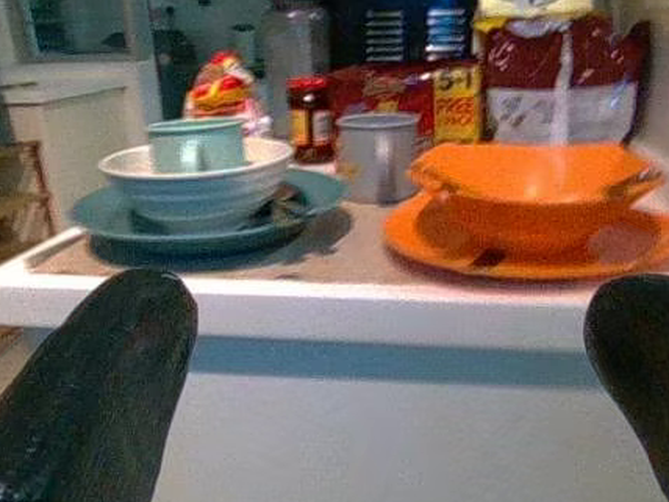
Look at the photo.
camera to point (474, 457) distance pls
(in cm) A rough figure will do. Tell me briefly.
47 cm, roughly.
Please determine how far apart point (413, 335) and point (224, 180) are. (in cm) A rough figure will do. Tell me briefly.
The distance is about 18 cm.
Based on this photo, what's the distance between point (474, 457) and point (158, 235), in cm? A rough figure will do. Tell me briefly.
My estimate is 30 cm.
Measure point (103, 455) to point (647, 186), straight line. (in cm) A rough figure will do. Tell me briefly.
Approximately 41 cm.
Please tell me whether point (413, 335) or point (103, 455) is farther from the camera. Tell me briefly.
point (413, 335)
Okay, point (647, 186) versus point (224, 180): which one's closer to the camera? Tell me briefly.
The nearer one is point (647, 186).
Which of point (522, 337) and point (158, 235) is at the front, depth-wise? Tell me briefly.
That's point (522, 337).
